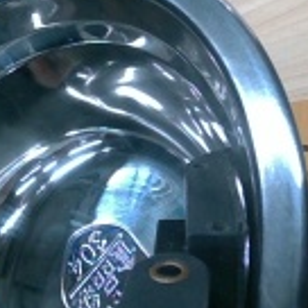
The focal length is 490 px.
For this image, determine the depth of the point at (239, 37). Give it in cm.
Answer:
Close to 8.4 centimeters.
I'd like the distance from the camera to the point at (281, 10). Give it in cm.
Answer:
I'd estimate 23.1 centimeters.
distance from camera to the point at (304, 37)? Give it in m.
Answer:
I'd say 0.214 meters.
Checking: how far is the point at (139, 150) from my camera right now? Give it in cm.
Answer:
It's about 13.3 centimeters away.
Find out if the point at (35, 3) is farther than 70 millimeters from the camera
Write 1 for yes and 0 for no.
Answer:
1
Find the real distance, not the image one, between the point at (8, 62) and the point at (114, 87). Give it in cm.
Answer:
Roughly 3.3 centimeters in a straight line.
